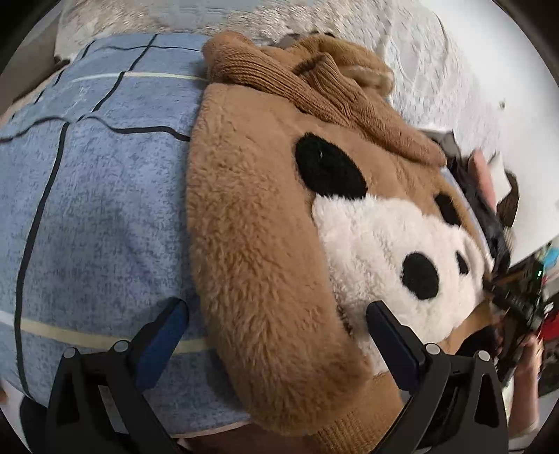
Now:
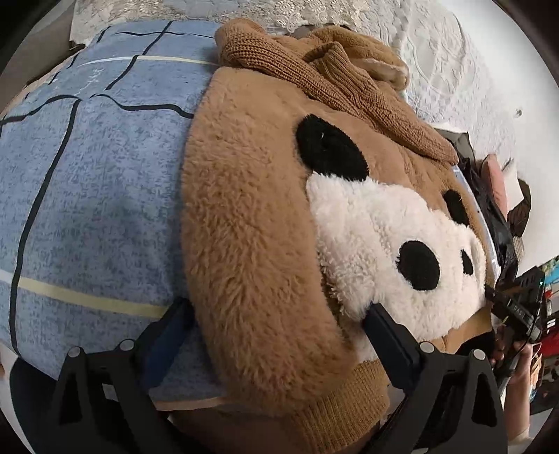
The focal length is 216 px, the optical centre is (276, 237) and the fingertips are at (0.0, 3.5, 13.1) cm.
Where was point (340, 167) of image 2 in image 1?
[341, 187]
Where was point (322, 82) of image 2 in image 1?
[313, 95]
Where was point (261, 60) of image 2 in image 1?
[253, 76]
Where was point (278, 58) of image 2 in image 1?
[269, 72]
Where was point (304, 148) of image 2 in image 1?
[304, 170]
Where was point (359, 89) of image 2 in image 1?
[350, 100]
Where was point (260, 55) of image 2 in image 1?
[251, 70]
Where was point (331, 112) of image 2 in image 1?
[324, 126]
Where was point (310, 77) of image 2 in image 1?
[301, 91]
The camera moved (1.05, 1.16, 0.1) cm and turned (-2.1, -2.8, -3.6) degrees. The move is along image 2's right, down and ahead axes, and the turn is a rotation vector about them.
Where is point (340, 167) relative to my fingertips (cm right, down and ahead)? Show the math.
Match in image 1: (341, 187)
Lens distortion: too large to triangulate
Estimated depth ≈ 14.3 cm
Right of the camera ≈ 4.6 cm
Down from the camera ≈ -5.0 cm
Offset = (right, down, depth) - fingertips = (4.6, -5.0, 14.3) - (0.0, 3.5, 13.1) = (4.6, -8.5, 1.2) cm
Would the fingertips close on that exact spot? no
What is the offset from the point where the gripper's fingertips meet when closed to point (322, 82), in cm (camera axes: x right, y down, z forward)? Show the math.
Match in image 1: (313, 95)
Lens distortion: too large to triangulate
Estimated depth ≈ 20.5 cm
Right of the camera ≈ 5.5 cm
Down from the camera ≈ -18.6 cm
Offset = (right, down, depth) - fingertips = (5.5, -18.6, 20.5) - (0.0, 3.5, 13.1) = (5.5, -22.1, 7.4) cm
Would the fingertips close on that exact spot? no
